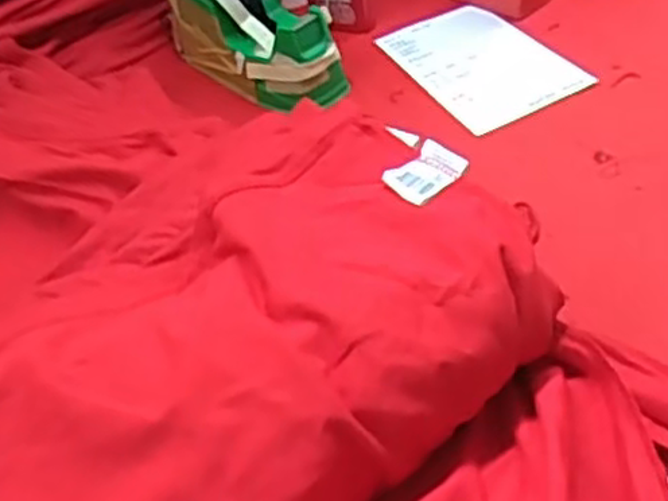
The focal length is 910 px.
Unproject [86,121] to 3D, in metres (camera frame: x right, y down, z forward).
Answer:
(-0.172, -0.091, 0.657)

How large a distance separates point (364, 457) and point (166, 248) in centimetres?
20.1

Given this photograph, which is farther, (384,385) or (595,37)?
(595,37)

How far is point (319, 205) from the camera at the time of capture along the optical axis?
50.8 cm

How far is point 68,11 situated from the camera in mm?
786

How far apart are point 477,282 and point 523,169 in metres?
0.202

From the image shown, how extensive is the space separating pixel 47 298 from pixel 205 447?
0.172m

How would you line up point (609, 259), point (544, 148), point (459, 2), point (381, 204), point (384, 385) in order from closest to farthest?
1. point (384, 385)
2. point (381, 204)
3. point (609, 259)
4. point (544, 148)
5. point (459, 2)

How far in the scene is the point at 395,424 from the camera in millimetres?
424

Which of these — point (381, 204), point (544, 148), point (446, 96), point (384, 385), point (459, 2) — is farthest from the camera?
point (459, 2)

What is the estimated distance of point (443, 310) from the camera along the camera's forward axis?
1.434ft

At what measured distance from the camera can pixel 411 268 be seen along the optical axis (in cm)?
45.0

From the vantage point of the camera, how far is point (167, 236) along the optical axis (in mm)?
562

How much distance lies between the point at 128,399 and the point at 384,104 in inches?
14.19

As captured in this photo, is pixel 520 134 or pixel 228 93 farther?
pixel 228 93

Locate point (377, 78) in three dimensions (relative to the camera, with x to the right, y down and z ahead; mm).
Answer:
(36, -139, 734)

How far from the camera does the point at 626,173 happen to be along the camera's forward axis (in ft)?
2.006

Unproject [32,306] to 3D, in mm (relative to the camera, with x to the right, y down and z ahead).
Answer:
(-164, 30, 520)

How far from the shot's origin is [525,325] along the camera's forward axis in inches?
17.64

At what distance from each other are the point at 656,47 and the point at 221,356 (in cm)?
47.4

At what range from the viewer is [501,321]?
440 mm

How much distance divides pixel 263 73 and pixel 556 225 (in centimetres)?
26.6

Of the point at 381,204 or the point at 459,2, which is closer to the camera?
the point at 381,204
